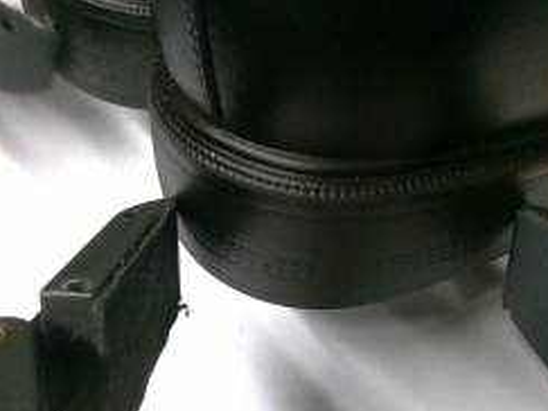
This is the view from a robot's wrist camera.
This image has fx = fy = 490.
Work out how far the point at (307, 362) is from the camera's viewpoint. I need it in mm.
140
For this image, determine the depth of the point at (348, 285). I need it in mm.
89
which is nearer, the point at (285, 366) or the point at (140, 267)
point at (140, 267)
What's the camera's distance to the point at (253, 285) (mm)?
95
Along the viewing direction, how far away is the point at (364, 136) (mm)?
72
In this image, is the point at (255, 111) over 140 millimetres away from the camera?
no
